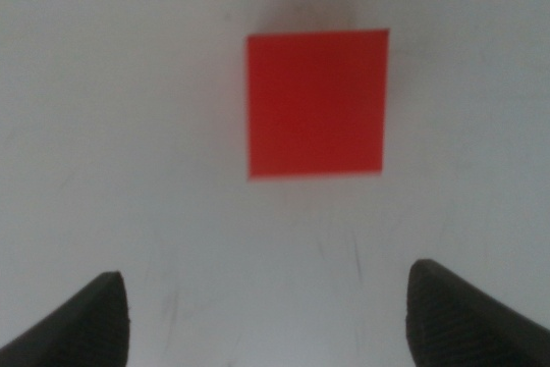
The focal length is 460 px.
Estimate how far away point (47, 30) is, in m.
0.206
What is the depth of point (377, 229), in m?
0.231
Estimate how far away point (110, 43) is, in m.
0.208
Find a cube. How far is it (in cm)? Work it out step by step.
Location: (318, 102)
Endpoints: (316, 31), (320, 175)
Span in the image = √((320 - 316)² + (175 - 31)²) = 144 px
Actual span ≈ 5.1 cm
Distance from the camera = focal length · actual span / span in the image = 460 · 5.1 / 144 = 16.3 cm
